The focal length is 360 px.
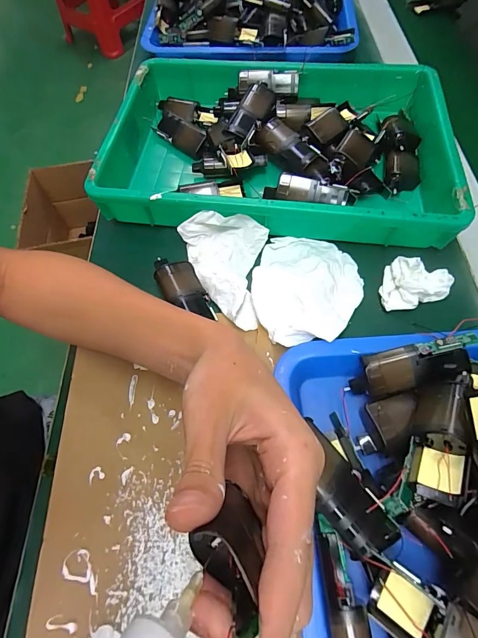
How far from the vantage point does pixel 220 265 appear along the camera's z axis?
34.9cm

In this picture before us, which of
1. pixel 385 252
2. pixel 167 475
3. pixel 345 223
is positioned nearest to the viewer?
pixel 167 475

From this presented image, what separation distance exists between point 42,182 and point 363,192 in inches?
43.64

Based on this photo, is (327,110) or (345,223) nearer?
(345,223)

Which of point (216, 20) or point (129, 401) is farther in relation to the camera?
point (216, 20)

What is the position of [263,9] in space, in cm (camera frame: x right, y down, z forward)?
(4.1, -49.5, 50.7)

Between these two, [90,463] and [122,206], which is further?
[122,206]

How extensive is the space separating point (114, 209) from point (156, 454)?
23.9 cm

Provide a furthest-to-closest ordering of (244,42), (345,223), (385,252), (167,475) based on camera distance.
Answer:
(244,42) → (385,252) → (345,223) → (167,475)

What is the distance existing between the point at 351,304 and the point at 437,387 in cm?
9.8

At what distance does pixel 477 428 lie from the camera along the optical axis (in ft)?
0.819

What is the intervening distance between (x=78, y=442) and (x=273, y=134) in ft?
1.212

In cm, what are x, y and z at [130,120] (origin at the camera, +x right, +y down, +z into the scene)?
(-13.3, -24.5, 40.5)

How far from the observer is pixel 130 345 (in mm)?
276

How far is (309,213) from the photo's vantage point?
325 millimetres

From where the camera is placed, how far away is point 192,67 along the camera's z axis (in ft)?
1.406

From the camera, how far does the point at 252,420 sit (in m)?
0.190

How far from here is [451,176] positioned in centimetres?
33.7

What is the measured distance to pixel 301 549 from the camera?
147 mm

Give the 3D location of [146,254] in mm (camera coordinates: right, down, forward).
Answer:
(-110, -79, 418)

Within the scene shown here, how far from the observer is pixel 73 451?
30.9 cm

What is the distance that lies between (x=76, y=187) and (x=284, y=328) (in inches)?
43.24

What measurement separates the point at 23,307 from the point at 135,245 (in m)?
0.143
